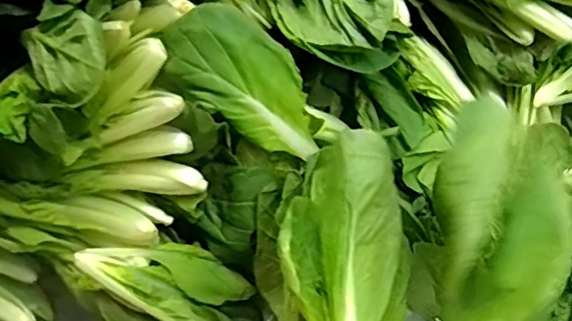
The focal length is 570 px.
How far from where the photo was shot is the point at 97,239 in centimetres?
42.0

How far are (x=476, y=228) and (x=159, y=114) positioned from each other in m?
0.218

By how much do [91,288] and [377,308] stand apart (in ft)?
0.671

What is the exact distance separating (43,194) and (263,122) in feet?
0.550

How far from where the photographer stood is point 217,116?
1.267ft

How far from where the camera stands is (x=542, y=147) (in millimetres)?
422

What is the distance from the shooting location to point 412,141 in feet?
1.451

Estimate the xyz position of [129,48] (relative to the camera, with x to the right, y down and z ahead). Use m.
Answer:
(-0.099, -0.072, 0.402)

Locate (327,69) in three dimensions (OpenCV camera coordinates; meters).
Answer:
(0.036, -0.075, 0.484)

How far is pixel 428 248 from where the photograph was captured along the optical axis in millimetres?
374

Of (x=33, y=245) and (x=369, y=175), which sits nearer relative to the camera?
(x=369, y=175)

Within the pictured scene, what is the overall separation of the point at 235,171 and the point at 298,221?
2.93 inches

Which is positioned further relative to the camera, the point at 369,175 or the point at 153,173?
the point at 153,173

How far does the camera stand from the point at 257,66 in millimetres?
386

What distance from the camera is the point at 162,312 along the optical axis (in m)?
0.402

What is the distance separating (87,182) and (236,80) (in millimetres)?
131

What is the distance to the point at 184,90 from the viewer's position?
15.60 inches

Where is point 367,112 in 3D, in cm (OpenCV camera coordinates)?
(6.7, -3.9, 46.3)

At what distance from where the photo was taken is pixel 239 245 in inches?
16.29

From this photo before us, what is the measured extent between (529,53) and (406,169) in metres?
0.127
